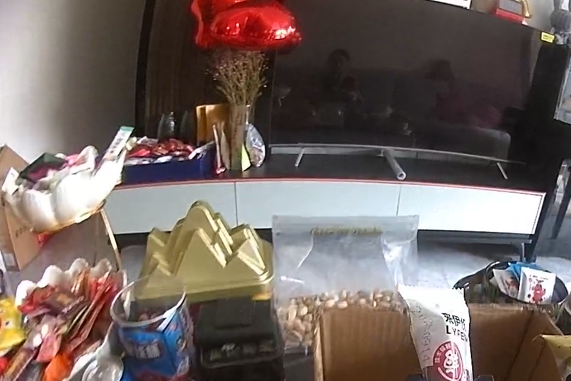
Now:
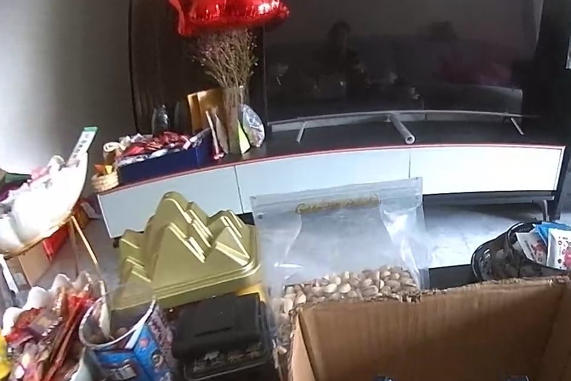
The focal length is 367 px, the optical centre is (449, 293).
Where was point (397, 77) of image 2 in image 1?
[393, 111]
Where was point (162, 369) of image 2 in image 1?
[183, 353]
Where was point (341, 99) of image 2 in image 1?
[339, 129]
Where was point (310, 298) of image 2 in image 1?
[312, 310]
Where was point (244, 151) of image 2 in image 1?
[244, 168]
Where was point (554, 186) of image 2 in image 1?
[532, 230]
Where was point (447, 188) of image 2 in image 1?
[434, 225]
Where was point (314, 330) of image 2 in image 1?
[329, 333]
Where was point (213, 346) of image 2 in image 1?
[230, 338]
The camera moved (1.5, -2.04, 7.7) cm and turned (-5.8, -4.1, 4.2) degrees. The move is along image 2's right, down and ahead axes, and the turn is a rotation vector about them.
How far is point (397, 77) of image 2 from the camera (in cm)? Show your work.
In image 1: (393, 111)
Lens distortion: too large to triangulate
Depth ~ 133.1 cm
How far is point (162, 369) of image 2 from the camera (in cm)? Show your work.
In image 1: (183, 353)
Lens distortion: too large to triangulate
Depth ~ 26.8 cm
